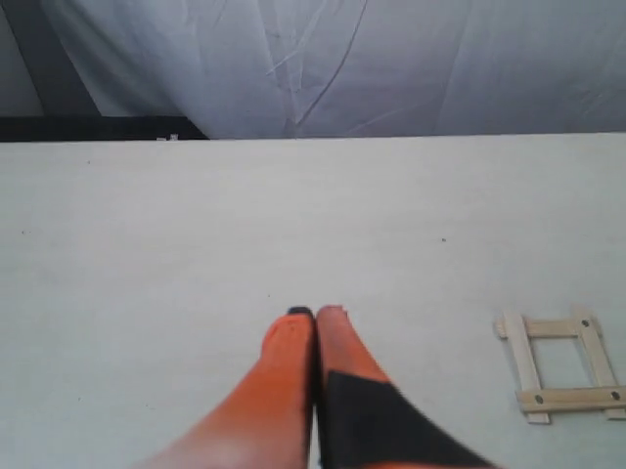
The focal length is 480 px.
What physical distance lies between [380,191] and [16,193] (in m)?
0.455

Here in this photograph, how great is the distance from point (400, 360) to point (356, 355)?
0.413 meters

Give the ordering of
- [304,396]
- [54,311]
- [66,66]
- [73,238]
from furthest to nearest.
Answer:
[66,66] → [73,238] → [54,311] → [304,396]

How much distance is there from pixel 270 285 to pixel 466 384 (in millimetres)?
220

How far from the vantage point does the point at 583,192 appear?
66.4 cm

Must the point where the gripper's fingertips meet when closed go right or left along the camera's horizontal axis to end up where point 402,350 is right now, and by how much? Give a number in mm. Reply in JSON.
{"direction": "right", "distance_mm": 89}

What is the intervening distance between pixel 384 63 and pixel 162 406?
59.1 centimetres

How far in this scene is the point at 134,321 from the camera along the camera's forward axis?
487mm

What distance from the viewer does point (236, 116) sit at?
84.9 centimetres

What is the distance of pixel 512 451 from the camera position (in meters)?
0.426

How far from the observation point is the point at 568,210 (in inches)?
25.17

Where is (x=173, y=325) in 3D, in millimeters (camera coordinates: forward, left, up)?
(487, 139, -114)

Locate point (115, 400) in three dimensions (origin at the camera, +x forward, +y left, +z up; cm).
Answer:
(43.5, 17.5, -16.7)

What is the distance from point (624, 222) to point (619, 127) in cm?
36.1

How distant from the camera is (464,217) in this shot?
618 millimetres

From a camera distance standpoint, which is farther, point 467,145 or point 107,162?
point 467,145

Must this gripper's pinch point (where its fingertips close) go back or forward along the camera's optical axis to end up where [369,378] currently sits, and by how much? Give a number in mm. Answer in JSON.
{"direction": "back", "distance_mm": 36}

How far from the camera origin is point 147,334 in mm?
479

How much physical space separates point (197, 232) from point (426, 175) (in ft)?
1.051

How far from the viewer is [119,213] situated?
58.3 centimetres

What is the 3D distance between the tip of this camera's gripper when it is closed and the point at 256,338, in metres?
0.380

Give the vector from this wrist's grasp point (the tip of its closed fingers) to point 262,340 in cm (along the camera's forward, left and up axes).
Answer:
(36.2, 5.1, -9.6)

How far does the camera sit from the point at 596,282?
1.836 ft

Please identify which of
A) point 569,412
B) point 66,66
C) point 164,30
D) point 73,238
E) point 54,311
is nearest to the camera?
point 569,412

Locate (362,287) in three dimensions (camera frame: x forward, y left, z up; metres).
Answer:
(0.533, -0.056, -0.083)

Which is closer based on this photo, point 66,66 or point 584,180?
point 584,180

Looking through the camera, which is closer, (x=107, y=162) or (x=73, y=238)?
(x=73, y=238)
